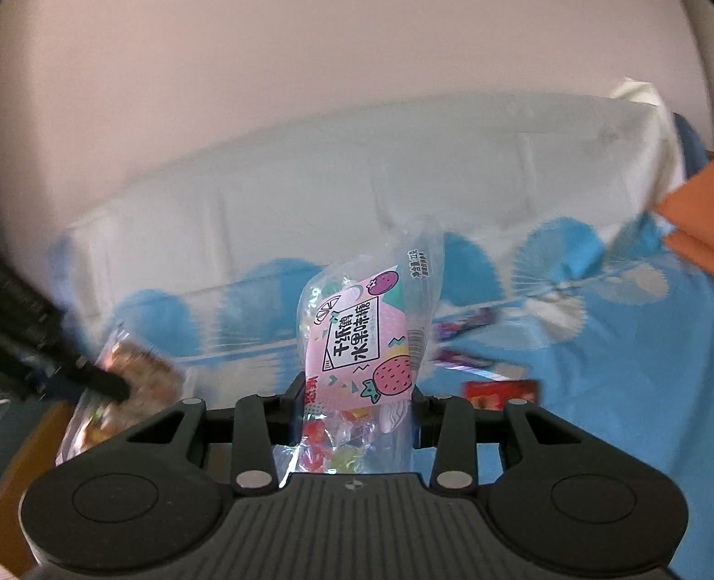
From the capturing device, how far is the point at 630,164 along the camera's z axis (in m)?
0.63

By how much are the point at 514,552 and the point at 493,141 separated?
726 millimetres

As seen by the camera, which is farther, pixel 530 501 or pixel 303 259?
pixel 303 259

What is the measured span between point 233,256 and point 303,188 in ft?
0.60

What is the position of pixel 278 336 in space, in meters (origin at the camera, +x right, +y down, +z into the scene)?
(-0.147, 0.087, 0.623)

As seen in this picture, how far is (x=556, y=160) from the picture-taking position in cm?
62.6

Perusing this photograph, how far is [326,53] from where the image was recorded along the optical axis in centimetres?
62.7

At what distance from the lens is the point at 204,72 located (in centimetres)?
62.5

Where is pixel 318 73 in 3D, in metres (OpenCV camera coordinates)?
(-0.085, -0.481, 0.644)

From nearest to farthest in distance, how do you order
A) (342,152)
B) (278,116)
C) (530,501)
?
(530,501), (342,152), (278,116)

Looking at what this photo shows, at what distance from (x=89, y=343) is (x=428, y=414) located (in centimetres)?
81.6

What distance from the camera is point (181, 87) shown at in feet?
2.07

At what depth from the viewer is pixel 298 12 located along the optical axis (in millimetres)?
587

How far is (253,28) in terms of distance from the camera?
596 millimetres

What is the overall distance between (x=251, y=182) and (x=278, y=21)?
16.57 inches

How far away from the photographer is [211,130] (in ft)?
2.21

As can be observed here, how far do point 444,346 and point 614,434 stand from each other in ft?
1.11

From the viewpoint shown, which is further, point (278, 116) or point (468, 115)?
point (278, 116)

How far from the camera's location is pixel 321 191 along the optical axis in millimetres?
616

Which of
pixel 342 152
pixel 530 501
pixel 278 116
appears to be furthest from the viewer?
pixel 278 116

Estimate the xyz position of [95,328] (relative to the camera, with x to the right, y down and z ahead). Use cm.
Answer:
(-59.1, 8.2, 60.0)

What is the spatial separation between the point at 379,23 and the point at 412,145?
336 millimetres

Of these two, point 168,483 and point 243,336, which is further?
point 243,336
